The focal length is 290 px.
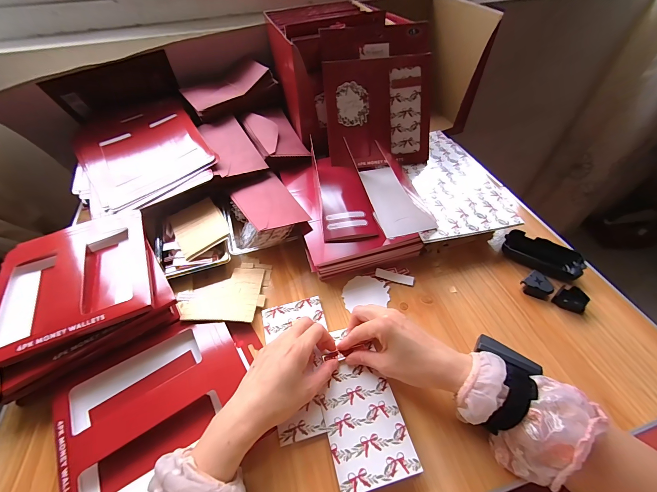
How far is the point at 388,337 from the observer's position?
1.065 ft

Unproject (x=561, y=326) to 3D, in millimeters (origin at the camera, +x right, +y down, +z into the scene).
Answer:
(327, 112, 408)

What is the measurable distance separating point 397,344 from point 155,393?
0.986 ft

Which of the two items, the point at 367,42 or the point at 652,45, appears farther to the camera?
the point at 652,45

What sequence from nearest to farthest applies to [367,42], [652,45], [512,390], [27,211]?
[512,390] < [367,42] < [27,211] < [652,45]

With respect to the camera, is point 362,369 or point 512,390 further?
point 362,369

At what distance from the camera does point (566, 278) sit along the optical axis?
1.458ft

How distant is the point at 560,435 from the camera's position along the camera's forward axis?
0.27 metres

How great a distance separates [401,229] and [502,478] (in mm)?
327

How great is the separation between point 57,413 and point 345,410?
0.34 metres

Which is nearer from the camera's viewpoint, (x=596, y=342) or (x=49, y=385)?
(x=49, y=385)

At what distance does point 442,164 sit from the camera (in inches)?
23.05

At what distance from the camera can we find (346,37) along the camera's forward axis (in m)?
0.51

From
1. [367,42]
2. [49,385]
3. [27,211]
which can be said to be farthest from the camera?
[27,211]

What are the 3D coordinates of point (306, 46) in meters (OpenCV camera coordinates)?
(-0.037, -0.340, 0.495)

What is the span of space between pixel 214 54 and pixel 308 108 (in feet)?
0.94

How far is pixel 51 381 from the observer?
0.36m

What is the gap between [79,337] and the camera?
35.8 centimetres

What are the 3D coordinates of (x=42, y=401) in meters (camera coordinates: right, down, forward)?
(-0.343, 0.188, 0.350)

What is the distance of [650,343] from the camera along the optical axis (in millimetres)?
388

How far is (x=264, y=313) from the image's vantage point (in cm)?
42.9

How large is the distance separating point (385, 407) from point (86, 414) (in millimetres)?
355

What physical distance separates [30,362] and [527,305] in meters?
0.65
